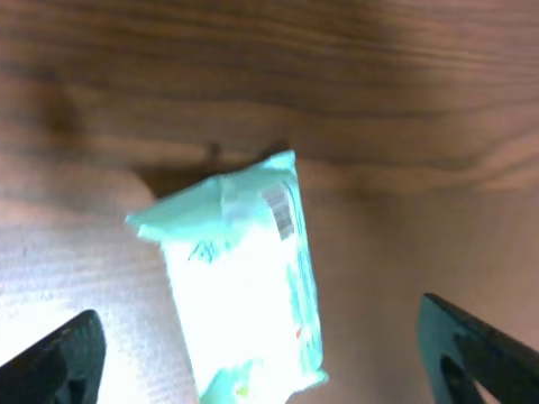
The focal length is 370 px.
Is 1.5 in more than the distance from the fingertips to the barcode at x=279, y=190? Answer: nope
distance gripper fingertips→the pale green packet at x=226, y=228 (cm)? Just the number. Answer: 5.3
